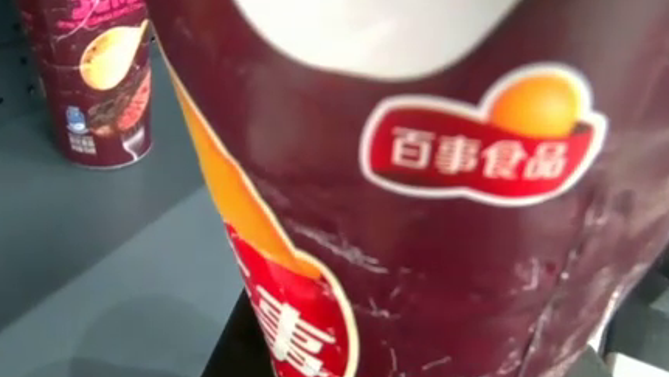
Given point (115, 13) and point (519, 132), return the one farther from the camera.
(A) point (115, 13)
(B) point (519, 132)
A
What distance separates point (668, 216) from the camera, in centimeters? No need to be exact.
5cm
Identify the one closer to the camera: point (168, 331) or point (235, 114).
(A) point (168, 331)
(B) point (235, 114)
B
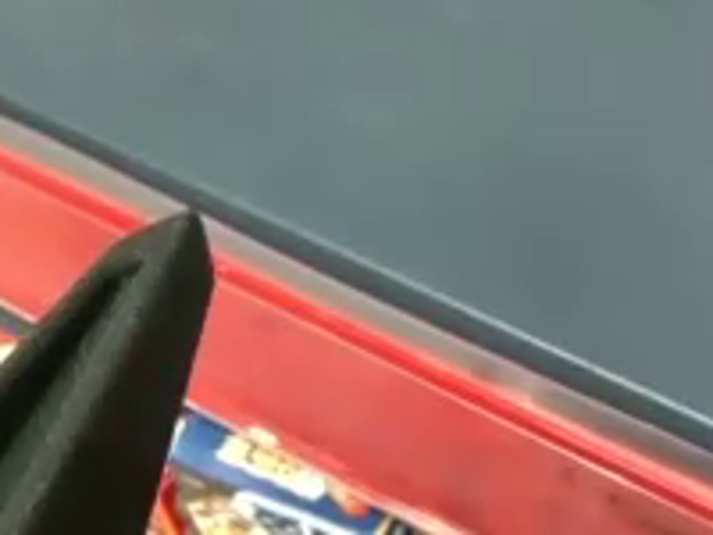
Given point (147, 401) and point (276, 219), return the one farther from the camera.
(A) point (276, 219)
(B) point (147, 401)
A
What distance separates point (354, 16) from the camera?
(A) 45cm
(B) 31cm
B
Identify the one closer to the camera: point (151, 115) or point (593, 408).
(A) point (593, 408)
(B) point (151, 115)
A
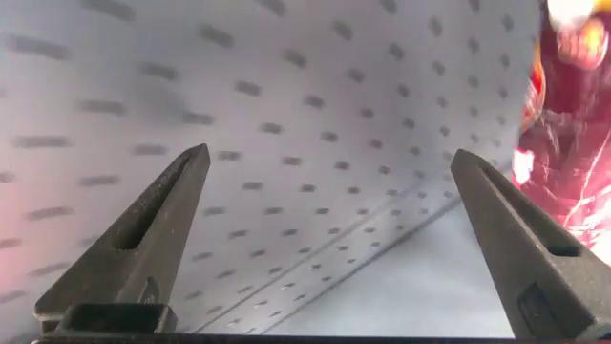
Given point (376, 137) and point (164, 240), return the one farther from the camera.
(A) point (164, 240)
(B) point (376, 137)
B
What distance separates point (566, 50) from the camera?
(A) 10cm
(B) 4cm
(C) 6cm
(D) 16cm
A
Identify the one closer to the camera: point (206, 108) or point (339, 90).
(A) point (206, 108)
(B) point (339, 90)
A
